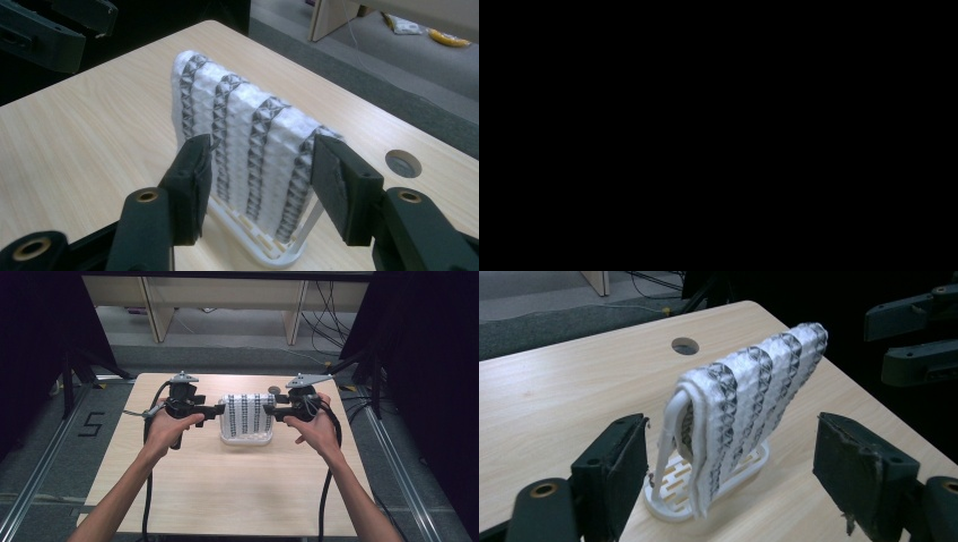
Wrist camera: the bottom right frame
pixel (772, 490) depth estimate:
338 mm
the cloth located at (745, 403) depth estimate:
179 mm
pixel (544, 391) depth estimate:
349 mm
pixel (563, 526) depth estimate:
53 mm
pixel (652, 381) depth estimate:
406 mm
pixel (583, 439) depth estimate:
320 mm
